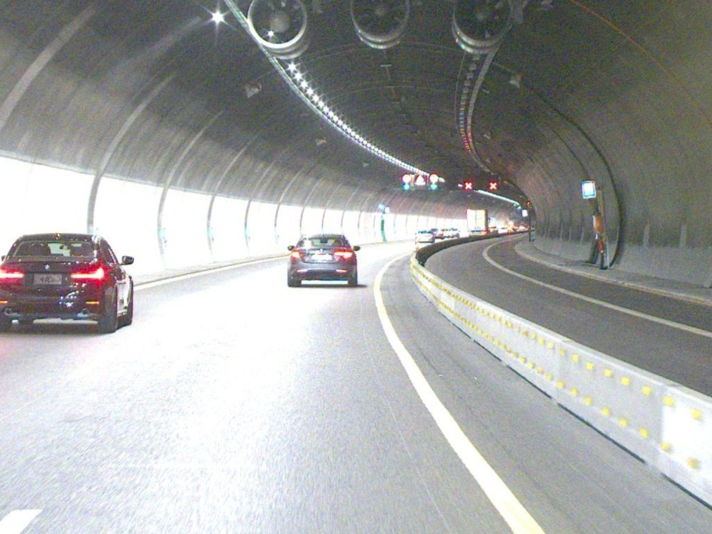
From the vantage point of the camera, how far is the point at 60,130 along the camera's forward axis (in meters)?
53.9

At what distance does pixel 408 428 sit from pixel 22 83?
28592 mm

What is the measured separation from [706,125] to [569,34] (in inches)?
279

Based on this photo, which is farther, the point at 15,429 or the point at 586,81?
the point at 586,81

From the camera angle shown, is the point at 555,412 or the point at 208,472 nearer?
the point at 208,472

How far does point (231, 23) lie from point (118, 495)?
5024 centimetres

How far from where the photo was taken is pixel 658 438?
603 inches

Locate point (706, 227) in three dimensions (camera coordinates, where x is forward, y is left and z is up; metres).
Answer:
(67.37, -9.80, 1.11)

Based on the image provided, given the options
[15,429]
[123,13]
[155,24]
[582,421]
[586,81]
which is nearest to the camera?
[15,429]

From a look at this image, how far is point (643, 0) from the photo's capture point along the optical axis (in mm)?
53289

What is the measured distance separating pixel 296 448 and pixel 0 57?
26.4 m

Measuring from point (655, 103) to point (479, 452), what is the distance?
174ft

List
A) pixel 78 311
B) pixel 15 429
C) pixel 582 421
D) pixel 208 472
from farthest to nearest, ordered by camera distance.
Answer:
pixel 78 311, pixel 582 421, pixel 15 429, pixel 208 472

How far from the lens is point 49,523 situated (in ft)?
40.8

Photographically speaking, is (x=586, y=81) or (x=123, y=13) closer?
(x=123, y=13)

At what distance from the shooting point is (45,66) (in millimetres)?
46831

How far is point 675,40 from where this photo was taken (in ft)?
183

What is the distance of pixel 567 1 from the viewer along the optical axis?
193 feet

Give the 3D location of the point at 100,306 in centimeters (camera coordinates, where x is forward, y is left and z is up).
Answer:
(3326, 354, -55)

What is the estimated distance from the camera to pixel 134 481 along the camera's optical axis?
1458 centimetres

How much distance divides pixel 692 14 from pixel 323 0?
10.9m

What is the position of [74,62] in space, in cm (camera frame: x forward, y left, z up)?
(4944, 582, 418)

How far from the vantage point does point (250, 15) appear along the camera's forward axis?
61.3 metres
